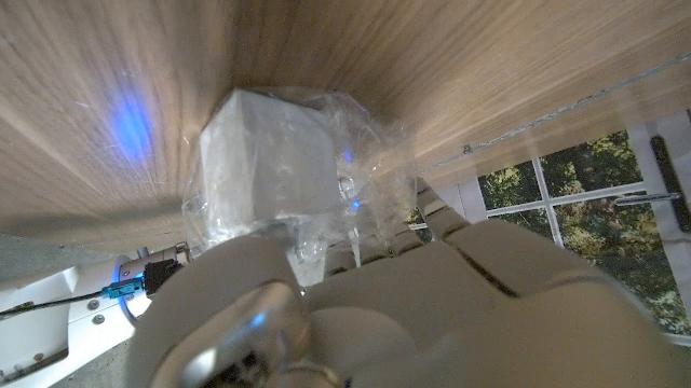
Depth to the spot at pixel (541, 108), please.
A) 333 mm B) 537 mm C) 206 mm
C
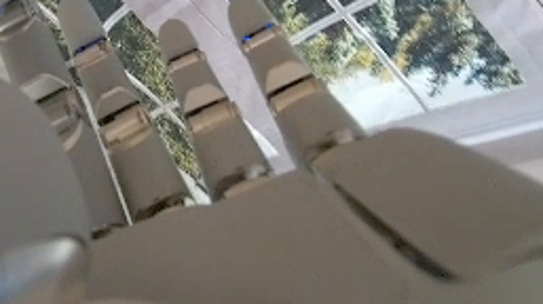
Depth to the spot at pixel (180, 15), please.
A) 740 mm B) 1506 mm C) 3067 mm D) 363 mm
A
